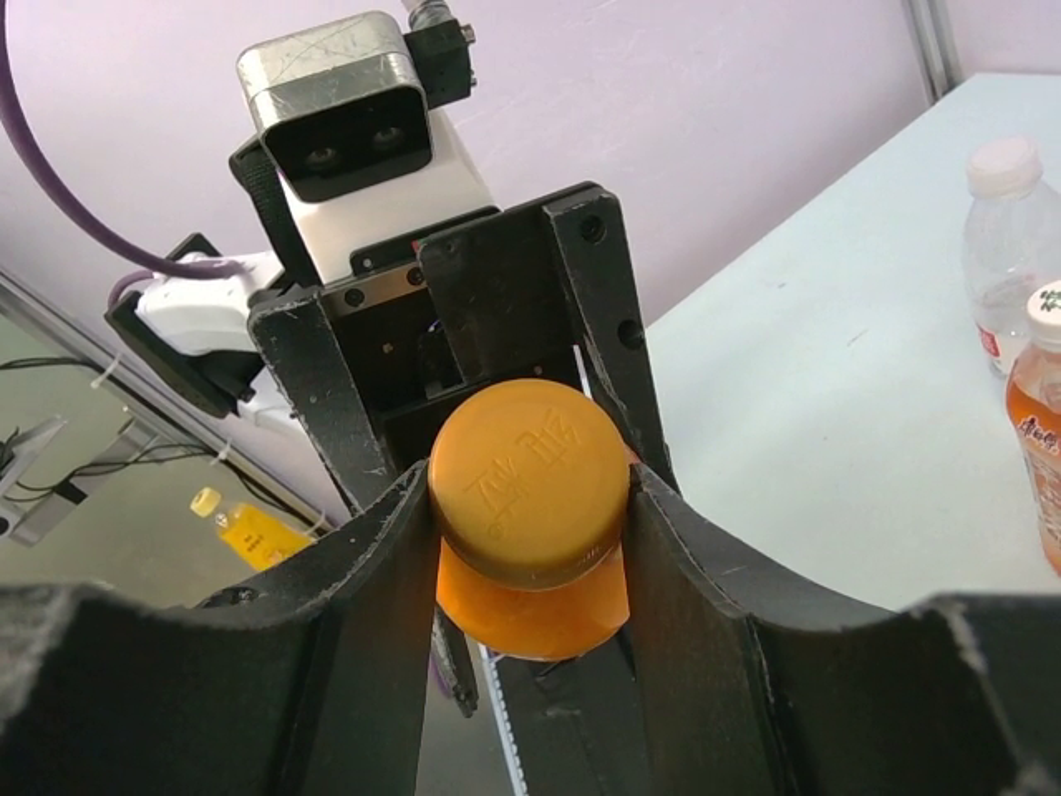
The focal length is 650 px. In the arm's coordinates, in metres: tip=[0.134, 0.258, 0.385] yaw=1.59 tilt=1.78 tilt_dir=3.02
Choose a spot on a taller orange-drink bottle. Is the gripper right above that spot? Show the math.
Taller orange-drink bottle: pixel (1036, 417)
Going straight down, the gripper lands: below the picture
Error right in the picture ≈ 0.149 m
Error up in the picture ≈ 0.127 m
Picture right, in the arm's axes = (cos(yaw), sin(yaw)) = (cos(1.59), sin(1.59)) = (-0.019, 1.000)
Picture up, in the arm's axes = (-sin(yaw), cos(yaw)) = (-1.000, -0.019)
Move = error right * picture right + error up * picture up = 0.149 * (-0.019, 1.000) + 0.127 * (-1.000, -0.019) = (-0.130, 0.147) m
Goal = tip + move = (0.134, 0.258) + (-0.130, 0.147) = (0.004, 0.405) m
Length of the move = sqrt((-0.130)^2 + 0.147^2) = 0.196 m
Lined up (within 0.02 m)? 0.196 >= 0.02, so no
